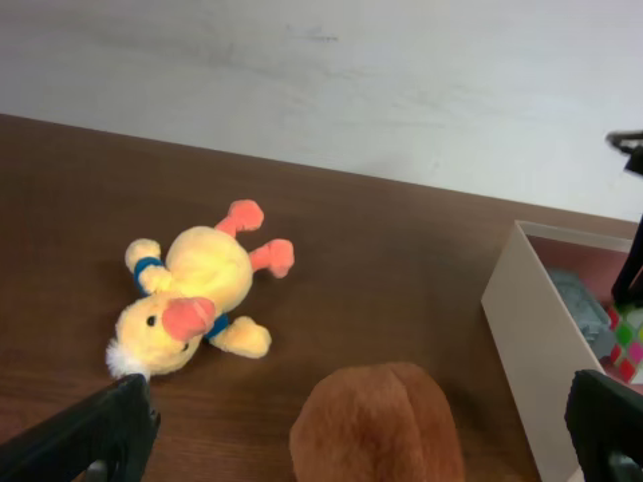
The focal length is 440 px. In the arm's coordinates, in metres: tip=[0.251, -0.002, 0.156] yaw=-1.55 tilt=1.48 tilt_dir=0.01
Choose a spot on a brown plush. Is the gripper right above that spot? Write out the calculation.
Brown plush: at (374, 430)
Where the gripper would land: below the image
Error right in the image ≈ 0.021 m
Error up in the image ≈ 0.054 m
Image right, in the arm's axes = (cos(yaw), sin(yaw)) = (cos(-1.55), sin(-1.55)) = (0.021, -1.000)
Image up, in the arm's axes = (-sin(yaw), cos(yaw)) = (1.000, 0.021)
Move = error right * image right + error up * image up = 0.021 * (0.021, -1.000) + 0.054 * (1.000, 0.021) = (0.054, -0.020) m
Target = tip + move = (0.251, -0.002) + (0.054, -0.020) = (0.305, -0.022) m
Length of the move = sqrt(0.054^2 + (-0.020)^2) = 0.058 m
Lined up (within 0.02 m)? 0.058 >= 0.02, so no
